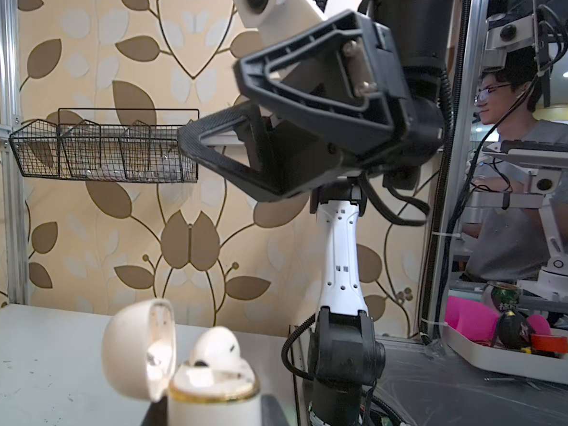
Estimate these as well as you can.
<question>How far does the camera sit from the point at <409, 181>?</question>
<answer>~287 mm</answer>
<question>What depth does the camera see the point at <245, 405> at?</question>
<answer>~65 mm</answer>
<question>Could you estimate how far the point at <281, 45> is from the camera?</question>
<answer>~153 mm</answer>
